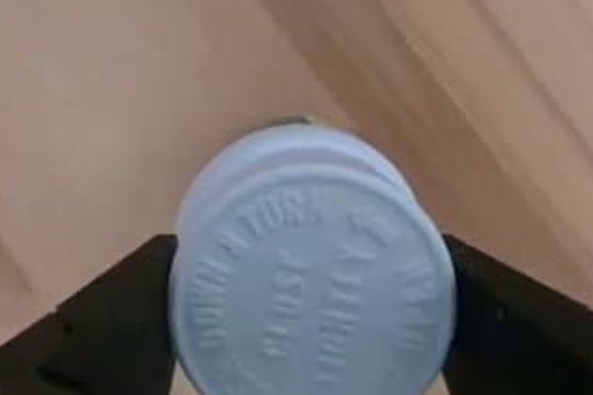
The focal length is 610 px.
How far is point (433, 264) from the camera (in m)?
0.09
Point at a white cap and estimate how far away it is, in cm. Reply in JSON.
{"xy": [313, 281], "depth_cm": 8.8}
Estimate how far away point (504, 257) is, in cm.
18.4
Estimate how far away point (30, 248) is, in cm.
19.0
